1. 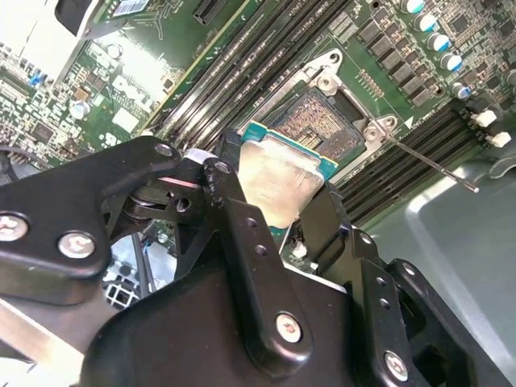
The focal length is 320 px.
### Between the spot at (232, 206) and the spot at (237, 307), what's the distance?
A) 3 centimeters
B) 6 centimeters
A

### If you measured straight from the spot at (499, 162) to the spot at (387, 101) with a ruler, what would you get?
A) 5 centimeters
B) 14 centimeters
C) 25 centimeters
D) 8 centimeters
D

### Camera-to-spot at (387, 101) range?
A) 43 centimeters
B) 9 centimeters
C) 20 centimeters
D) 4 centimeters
C

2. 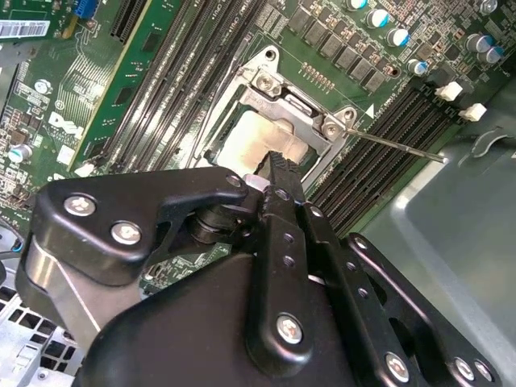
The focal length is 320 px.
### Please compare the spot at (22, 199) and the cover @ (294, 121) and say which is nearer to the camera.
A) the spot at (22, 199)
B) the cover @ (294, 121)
B

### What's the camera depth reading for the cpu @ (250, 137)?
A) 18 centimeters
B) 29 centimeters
A

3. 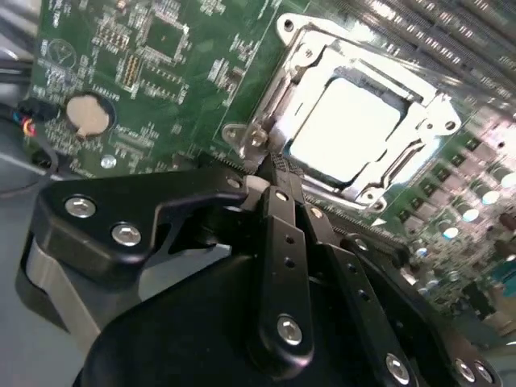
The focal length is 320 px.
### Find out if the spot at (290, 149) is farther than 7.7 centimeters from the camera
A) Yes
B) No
A

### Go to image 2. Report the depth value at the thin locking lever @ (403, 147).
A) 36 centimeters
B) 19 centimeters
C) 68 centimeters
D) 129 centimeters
B

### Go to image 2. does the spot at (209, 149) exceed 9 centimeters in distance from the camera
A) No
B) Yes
B

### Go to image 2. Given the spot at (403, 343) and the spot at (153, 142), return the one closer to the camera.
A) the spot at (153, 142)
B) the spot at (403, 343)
B

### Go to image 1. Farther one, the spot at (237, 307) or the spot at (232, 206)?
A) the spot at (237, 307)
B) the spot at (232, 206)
B

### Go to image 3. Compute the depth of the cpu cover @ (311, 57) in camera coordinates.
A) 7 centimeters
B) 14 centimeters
B

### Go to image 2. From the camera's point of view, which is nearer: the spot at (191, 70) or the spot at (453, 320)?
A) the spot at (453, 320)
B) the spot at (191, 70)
A

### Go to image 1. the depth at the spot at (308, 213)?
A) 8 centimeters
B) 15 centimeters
B

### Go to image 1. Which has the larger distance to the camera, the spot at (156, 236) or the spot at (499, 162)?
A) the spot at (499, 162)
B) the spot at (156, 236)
B

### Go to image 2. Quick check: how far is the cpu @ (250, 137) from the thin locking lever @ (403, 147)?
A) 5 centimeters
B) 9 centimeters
B

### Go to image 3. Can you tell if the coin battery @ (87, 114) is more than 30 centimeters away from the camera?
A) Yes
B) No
B

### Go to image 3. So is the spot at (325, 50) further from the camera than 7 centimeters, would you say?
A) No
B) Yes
B

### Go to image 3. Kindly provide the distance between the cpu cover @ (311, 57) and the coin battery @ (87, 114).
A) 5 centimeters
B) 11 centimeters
B

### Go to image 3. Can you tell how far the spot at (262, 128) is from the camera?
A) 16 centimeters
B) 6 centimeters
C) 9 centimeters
A

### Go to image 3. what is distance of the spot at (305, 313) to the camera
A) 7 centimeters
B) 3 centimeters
A

